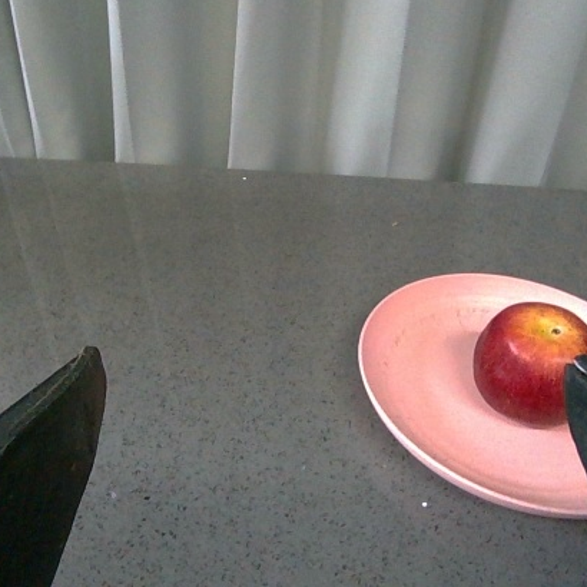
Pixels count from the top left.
Which half of the photo, right or left, would you crop off to get rid of the part of the plate at <423, 330>? Answer: right
Suppose a robot must pull the apple, not push it, so it ends up further off-centre in the image. Which side of the apple should the gripper hold, right or left? Answer: right
